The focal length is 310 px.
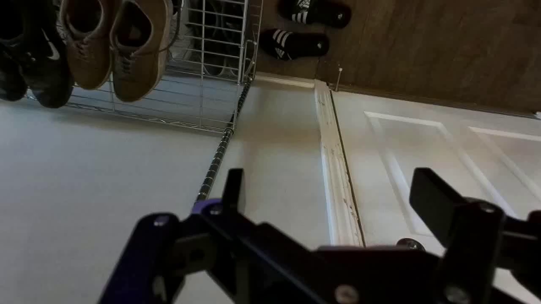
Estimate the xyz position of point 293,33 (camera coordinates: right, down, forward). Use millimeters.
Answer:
(82, -460, 1196)

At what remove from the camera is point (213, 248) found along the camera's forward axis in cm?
11.5

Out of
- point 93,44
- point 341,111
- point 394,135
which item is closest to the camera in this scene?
point 93,44

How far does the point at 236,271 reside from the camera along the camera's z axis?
0.337 feet

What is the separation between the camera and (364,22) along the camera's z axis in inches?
45.35

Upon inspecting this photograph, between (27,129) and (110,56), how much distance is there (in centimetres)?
28.6

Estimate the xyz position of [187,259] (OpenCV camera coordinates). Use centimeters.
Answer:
(-3.1, 3.9, 11.3)

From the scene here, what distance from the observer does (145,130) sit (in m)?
0.837

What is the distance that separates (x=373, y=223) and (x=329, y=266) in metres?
0.638

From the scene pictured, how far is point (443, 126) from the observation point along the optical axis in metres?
1.137

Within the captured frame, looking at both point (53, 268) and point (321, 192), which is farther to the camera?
point (321, 192)

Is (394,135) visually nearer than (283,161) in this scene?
No

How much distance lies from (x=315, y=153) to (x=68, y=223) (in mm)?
586

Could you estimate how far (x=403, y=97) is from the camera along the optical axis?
1301 millimetres

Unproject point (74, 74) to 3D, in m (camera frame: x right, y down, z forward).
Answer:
(-0.478, -0.189, 0.750)

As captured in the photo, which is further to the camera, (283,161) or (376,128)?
(376,128)

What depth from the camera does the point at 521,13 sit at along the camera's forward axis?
3.574 ft

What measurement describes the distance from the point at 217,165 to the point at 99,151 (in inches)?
11.18

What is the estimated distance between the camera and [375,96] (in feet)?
4.247

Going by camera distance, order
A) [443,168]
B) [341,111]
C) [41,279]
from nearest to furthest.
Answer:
1. [41,279]
2. [443,168]
3. [341,111]

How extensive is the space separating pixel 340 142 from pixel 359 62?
48.1 cm

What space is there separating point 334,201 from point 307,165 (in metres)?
0.143

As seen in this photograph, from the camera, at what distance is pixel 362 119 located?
1.087m
